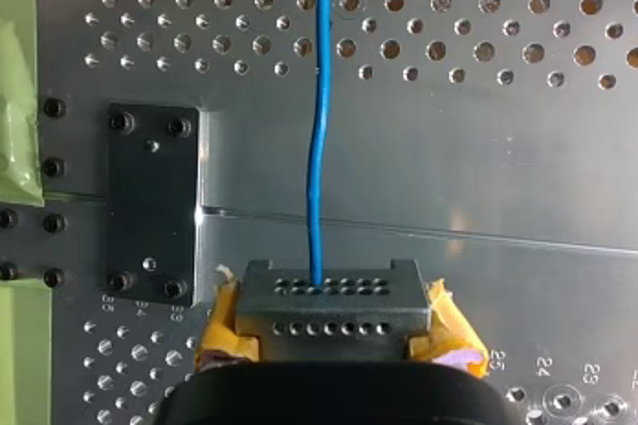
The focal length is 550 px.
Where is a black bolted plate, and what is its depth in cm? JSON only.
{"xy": [151, 200], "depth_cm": 27.7}
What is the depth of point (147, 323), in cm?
29.1
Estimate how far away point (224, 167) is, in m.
0.270
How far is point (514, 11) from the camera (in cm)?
23.2
